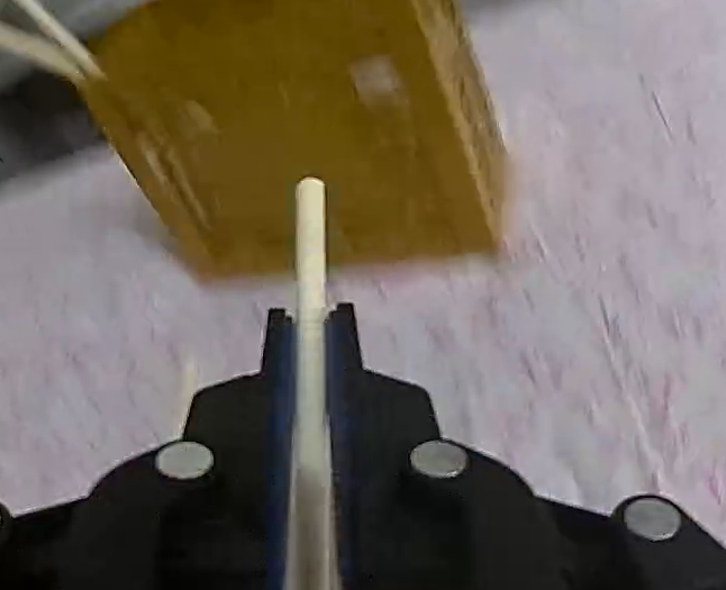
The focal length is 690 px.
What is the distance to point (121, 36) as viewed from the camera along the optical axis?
28.6cm

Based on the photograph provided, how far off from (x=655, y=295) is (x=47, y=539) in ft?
0.73

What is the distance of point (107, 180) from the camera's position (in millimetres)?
453

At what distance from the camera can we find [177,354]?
312 mm

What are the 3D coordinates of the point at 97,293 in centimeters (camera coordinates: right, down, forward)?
(-14.5, 0.3, 36.4)

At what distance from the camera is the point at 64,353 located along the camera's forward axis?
0.34 m

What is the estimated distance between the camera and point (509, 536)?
0.07m

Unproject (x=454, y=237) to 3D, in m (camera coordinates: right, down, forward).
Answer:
(0.037, -0.023, 0.282)

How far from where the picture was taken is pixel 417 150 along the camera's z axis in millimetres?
254

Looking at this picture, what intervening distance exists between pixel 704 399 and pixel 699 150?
12.4 cm

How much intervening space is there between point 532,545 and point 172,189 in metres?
0.26

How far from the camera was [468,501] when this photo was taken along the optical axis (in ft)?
0.26

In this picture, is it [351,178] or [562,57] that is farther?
[562,57]

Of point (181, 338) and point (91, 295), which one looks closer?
point (181, 338)

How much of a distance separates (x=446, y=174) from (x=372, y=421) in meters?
0.18

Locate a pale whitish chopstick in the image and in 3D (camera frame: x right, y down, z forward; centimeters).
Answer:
(312, 474), at (-0.8, 3.0, 11.4)

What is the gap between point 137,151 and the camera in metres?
0.28

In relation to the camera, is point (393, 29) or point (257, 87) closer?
point (393, 29)
